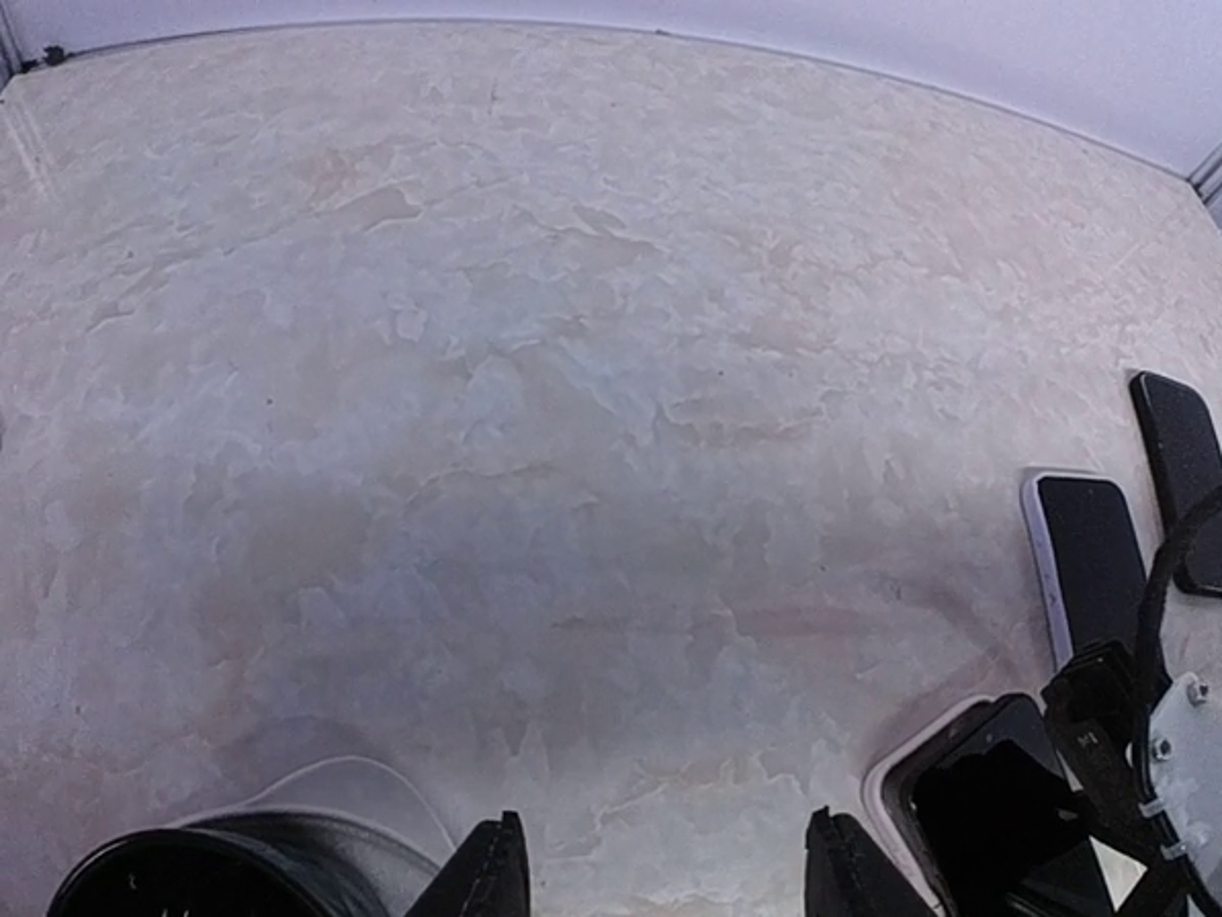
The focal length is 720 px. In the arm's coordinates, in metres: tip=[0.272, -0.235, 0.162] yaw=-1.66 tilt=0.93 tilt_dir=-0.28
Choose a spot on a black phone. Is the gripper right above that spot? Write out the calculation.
Black phone: at (979, 803)
Where the gripper would land: (561, 831)
Error right in the image ≈ 0.148 m
Error up in the image ≈ 0.000 m
Image right, in the arm's axes = (cos(yaw), sin(yaw)) = (cos(-1.66), sin(-1.66)) = (-0.089, -0.996)
Image up, in the arm's axes = (-sin(yaw), cos(yaw)) = (0.996, -0.089)
Move = error right × image right + error up × image up = 0.148 × (-0.089, -0.996) + 0.000 × (0.996, -0.089) = (-0.013, -0.147) m
New position = tip + move = (0.272, -0.235) + (-0.013, -0.147) = (0.259, -0.382) m
Distance to move = √((-0.013)² + (-0.147)²) = 0.148 m
Lined up (within 0.02 m)? 0.148 ≥ 0.02, so no
